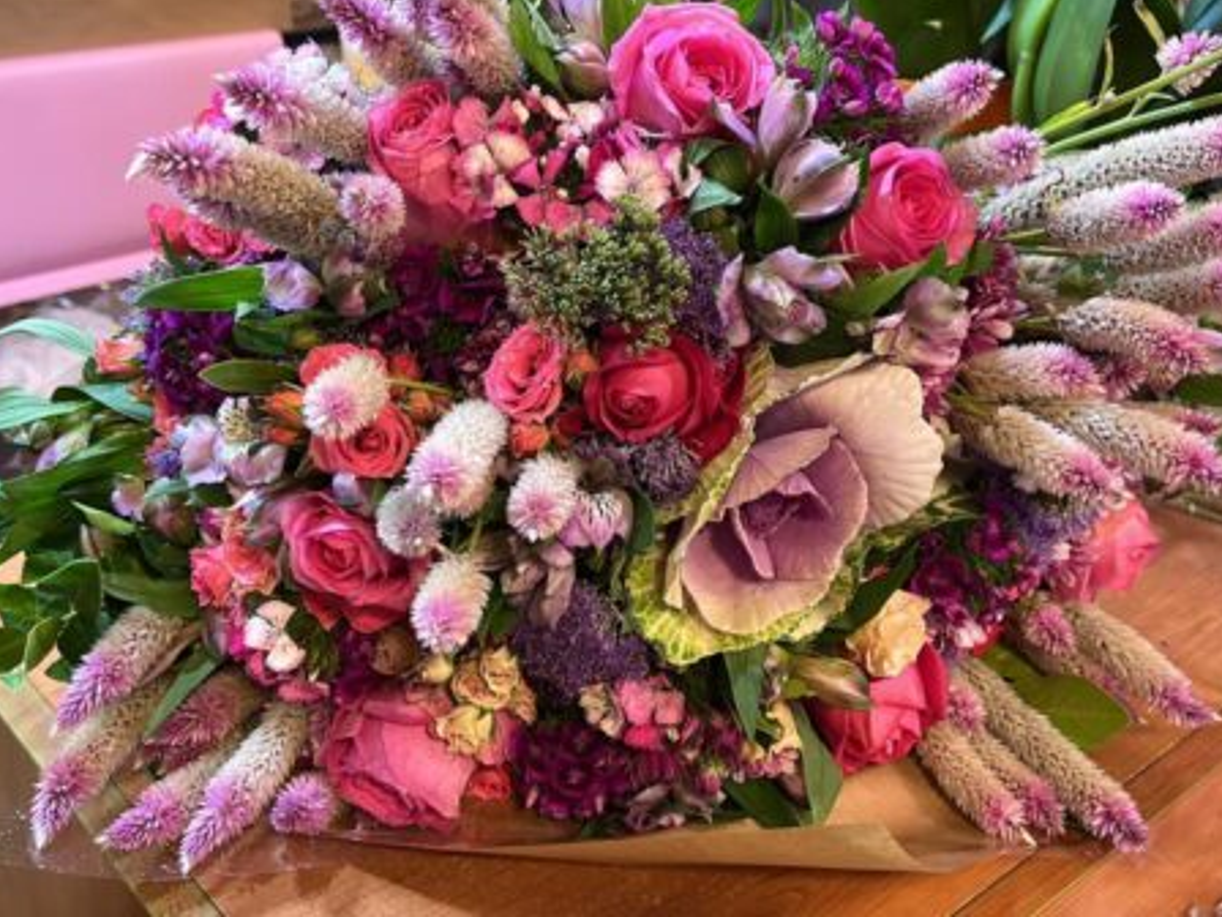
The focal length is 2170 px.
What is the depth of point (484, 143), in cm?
71.3
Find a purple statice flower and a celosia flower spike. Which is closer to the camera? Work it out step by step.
Purple statice flower: pixel (579, 648), depth ≈ 74.0 cm
Celosia flower spike: pixel (1056, 762), depth ≈ 82.1 cm
Depths: 74.0 < 82.1
Closer: purple statice flower
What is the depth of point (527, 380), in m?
0.699
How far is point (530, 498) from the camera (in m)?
0.686
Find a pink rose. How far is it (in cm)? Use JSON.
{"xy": [688, 69], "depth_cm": 72.7}
